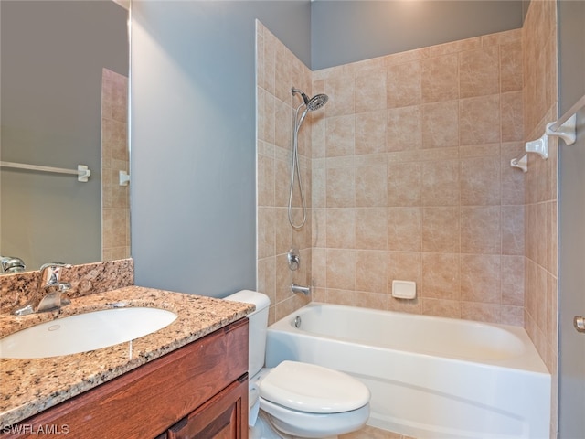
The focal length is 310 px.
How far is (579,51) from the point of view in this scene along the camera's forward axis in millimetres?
1054

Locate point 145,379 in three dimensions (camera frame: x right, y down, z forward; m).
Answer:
(-0.28, 0.31, 0.60)

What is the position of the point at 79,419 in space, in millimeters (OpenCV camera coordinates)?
(-340, 320, 498)

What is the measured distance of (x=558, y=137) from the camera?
122cm

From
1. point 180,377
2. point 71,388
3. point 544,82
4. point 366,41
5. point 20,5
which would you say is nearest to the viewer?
point 71,388

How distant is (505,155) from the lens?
196 centimetres

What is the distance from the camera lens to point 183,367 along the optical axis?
0.68 meters

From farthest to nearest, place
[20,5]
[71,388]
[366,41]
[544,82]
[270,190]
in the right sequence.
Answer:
[366,41]
[270,190]
[544,82]
[20,5]
[71,388]

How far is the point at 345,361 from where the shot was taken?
5.46ft

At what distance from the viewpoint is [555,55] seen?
126 centimetres

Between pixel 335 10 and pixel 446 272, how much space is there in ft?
6.96

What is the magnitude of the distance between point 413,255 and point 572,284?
3.60ft

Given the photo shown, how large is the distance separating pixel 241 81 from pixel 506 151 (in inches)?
66.0

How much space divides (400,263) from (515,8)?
1.77 metres

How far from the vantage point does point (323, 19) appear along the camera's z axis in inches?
96.9

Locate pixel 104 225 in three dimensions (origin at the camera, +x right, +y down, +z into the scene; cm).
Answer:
(-64, 2, 107)

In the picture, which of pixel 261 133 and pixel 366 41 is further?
pixel 366 41

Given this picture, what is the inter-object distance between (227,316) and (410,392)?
4.04 feet

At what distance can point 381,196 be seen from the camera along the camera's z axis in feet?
7.48

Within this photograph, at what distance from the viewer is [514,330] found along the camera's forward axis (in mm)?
1890

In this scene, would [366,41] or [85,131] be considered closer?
[85,131]

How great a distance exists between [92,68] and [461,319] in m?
2.39

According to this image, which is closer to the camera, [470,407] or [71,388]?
[71,388]
